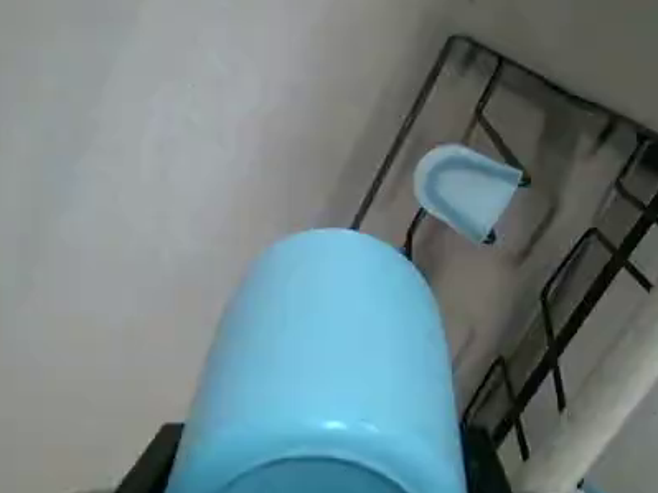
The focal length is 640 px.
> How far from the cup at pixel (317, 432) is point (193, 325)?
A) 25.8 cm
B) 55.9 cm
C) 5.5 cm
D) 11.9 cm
A
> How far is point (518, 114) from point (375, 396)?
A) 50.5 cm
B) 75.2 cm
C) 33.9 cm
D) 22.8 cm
D
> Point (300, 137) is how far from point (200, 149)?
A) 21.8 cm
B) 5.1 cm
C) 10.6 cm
B
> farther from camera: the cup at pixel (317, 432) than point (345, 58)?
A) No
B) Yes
A
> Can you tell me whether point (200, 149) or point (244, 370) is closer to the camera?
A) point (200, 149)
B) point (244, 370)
B
